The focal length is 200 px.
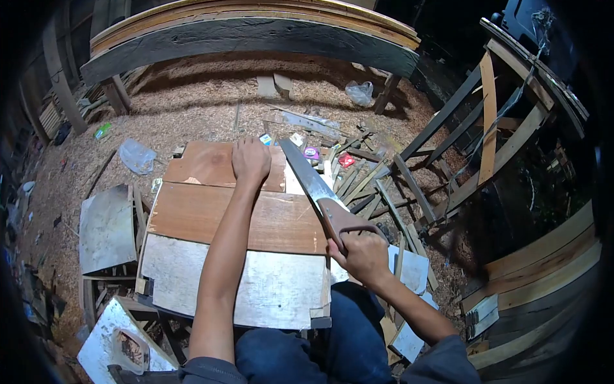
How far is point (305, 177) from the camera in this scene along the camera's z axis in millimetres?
445

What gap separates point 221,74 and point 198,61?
0.26 metres

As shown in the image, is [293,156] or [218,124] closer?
[293,156]

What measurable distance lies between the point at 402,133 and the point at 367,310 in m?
1.20

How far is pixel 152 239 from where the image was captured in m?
0.31

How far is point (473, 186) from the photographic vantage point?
1.831 ft

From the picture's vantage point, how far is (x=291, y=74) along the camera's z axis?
114.4 cm

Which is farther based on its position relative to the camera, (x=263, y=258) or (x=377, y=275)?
(x=263, y=258)

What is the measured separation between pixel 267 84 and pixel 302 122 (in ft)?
1.15

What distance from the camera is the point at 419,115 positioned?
1.45 metres

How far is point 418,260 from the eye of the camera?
76.4 cm

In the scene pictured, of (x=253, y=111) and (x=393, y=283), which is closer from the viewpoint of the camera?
(x=393, y=283)

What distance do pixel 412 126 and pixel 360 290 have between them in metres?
1.35

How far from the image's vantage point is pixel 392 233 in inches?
32.83

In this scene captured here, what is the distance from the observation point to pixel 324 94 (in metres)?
1.19

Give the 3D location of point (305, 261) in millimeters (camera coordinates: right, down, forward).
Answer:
(-3, 131, 363)

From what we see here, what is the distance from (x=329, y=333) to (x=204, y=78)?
1.43 metres

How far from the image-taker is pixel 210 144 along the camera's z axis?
17.41 inches

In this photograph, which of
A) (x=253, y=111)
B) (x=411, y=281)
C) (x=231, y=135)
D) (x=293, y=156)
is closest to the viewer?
(x=293, y=156)

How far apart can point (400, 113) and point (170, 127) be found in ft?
5.21

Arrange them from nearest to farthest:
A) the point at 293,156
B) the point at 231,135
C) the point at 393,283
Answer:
the point at 393,283 → the point at 293,156 → the point at 231,135

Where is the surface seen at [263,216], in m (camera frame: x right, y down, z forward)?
(-0.086, 0.048, 0.389)

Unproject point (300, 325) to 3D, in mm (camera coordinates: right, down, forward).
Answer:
(-11, 237, 298)
